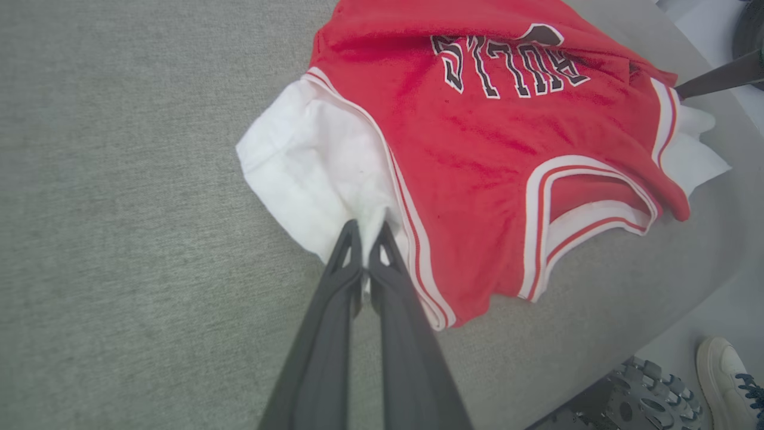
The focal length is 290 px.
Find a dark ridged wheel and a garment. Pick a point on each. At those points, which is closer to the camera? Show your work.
Dark ridged wheel: at (644, 395), depth ≈ 39.8 cm
Garment: at (477, 137), depth ≈ 20.5 cm
Depths: 20.5 < 39.8
Answer: garment
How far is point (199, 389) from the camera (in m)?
0.125
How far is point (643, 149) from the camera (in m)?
0.233
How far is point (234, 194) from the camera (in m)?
0.153
